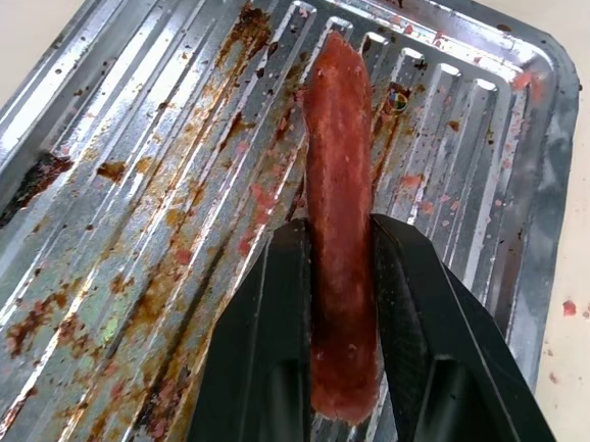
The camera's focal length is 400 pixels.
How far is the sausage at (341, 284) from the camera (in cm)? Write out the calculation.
Real size ≈ 9.2 cm
Edge pixels: (335, 33), (345, 420)
Size in the image = √((345 - 335)² + (420 - 33)²) = 387 px
Distance from the camera = focal length · real size / size in the image = 400 · 9.2 / 387 = 9.5 cm
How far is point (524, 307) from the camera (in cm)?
13.7
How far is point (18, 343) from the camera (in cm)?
12.5
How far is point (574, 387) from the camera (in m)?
0.146
